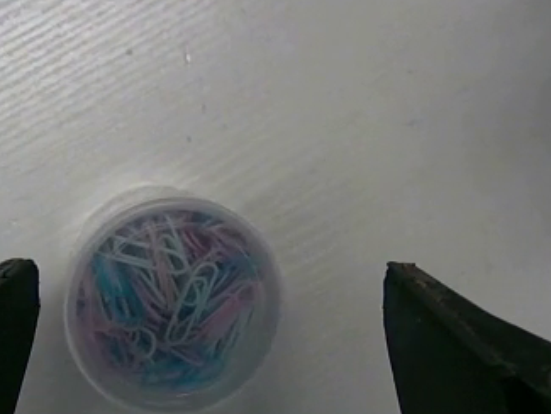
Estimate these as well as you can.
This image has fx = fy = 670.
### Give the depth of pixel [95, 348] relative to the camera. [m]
0.17

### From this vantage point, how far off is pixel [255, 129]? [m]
0.23

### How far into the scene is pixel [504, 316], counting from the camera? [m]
0.26

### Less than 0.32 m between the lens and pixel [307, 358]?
Yes

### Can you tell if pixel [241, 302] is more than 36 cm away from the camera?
No

